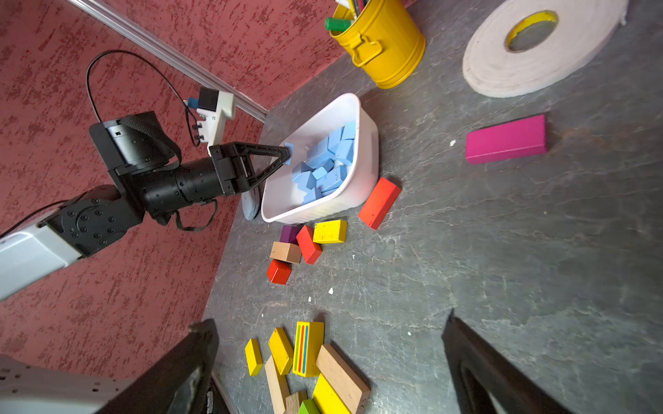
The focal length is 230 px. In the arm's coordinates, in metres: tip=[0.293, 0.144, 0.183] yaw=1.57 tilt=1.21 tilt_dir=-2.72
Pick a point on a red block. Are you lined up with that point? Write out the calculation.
Red block: pixel (381, 200)
Spot straight below the gripper: (479, 348)
Gap right in the image ≈ -0.062 m
Gap up in the image ≈ 0.154 m
Image right, in the arm's axes = (cos(yaw), sin(yaw)) = (cos(1.57), sin(1.57)) = (0.001, 1.000)
Image up, in the arm's axes = (-sin(yaw), cos(yaw)) = (-1.000, 0.001)
Move = gap right × image right + gap up × image up = -0.062 × (0.001, 1.000) + 0.154 × (-1.000, 0.001) = (-0.154, -0.062) m
Target = tip + move = (0.293, 0.144) + (-0.154, -0.062) = (0.139, 0.082) m
Length of the move = √((-0.154)² + (-0.062)²) = 0.166 m
Lined up (within 0.02 m)? 0.166 ≥ 0.02, so no
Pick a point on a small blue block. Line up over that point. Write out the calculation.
Small blue block: pixel (335, 137)
Spot straight below the gripper: (479, 348)
Gap right in the image ≈ -0.121 m
Gap up in the image ≈ 0.291 m
Image right, in the arm's axes = (cos(yaw), sin(yaw)) = (cos(1.57), sin(1.57)) = (0.001, 1.000)
Image up, in the arm's axes = (-sin(yaw), cos(yaw)) = (-1.000, 0.001)
Move = gap right × image right + gap up × image up = -0.121 × (0.001, 1.000) + 0.291 × (-1.000, 0.001) = (-0.291, -0.121) m
Target = tip + move = (0.293, 0.144) + (-0.291, -0.121) = (0.002, 0.023) m
Length of the move = √((-0.291)² + (-0.121)²) = 0.315 m
Lined up already (within 0.02 m)? 0.315 ≥ 0.02, so no
